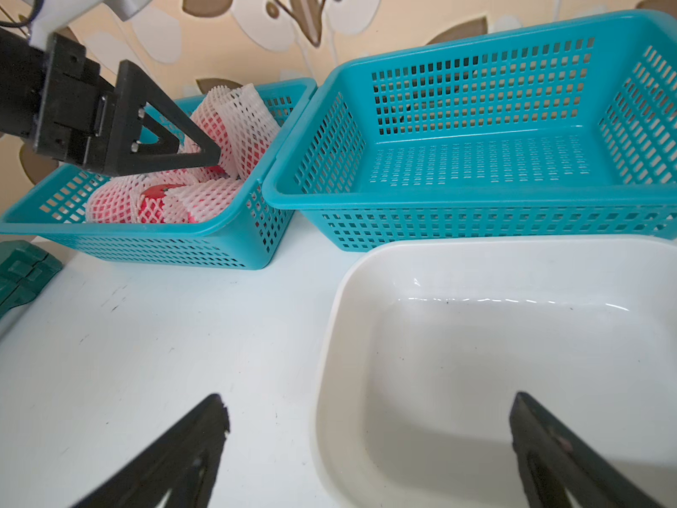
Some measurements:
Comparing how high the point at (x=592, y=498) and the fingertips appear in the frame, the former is lower.
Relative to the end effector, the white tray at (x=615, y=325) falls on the right.
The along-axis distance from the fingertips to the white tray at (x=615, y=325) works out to 0.107 meters.
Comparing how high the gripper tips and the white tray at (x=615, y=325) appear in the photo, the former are lower.
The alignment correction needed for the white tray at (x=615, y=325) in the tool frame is 0.188 meters to the right and 0.055 meters down.
